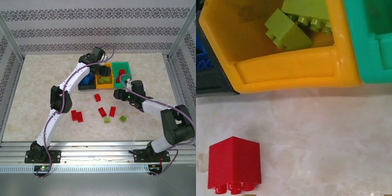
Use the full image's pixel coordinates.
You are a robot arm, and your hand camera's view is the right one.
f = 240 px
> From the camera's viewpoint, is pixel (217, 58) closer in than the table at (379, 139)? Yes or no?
no
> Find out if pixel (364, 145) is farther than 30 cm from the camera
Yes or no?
no
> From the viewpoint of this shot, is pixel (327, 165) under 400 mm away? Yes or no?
yes
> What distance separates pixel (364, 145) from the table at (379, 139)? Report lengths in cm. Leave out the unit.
1.1
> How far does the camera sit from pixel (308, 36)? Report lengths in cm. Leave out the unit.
22.7
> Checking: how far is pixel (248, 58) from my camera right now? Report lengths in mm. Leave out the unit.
223
